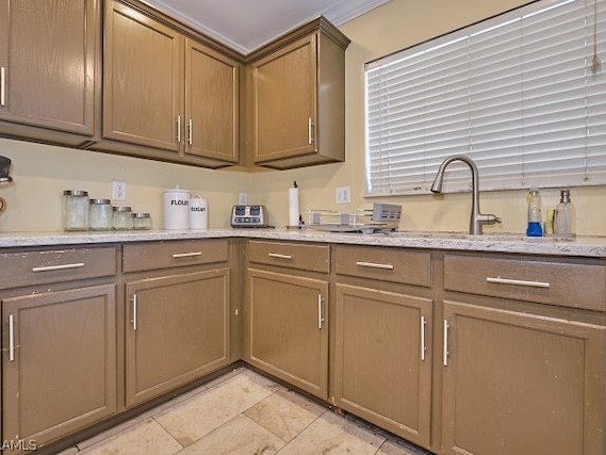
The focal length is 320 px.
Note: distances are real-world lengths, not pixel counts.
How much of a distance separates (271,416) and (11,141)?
1.89 metres

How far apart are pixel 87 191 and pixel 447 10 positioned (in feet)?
7.39

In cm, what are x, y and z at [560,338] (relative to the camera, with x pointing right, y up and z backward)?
(78, -34, -97)

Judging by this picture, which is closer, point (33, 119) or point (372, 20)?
point (33, 119)

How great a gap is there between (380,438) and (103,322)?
1.32 m

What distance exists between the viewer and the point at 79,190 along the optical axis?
1.84 metres

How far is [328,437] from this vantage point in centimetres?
142

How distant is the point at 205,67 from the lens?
2.10 metres

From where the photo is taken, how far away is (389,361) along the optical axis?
134 centimetres

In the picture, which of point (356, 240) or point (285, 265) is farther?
point (285, 265)

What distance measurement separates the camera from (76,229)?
5.83ft

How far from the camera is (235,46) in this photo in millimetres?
2546

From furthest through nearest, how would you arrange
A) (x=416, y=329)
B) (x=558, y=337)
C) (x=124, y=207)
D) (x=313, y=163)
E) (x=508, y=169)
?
(x=313, y=163)
(x=124, y=207)
(x=508, y=169)
(x=416, y=329)
(x=558, y=337)

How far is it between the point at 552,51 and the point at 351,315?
1495 millimetres

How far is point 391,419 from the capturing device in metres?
1.33

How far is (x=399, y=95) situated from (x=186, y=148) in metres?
1.35

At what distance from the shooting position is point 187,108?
2020 mm

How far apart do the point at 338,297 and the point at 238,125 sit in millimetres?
1476

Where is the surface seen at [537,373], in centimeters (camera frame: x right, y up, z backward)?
(74, -46, -101)

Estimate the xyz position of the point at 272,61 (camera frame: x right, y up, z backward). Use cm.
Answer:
(-21, 112, -216)

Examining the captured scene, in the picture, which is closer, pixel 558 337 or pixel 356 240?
pixel 558 337

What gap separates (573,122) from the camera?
1392 mm

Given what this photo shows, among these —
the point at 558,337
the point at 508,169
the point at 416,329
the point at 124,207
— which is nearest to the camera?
the point at 558,337
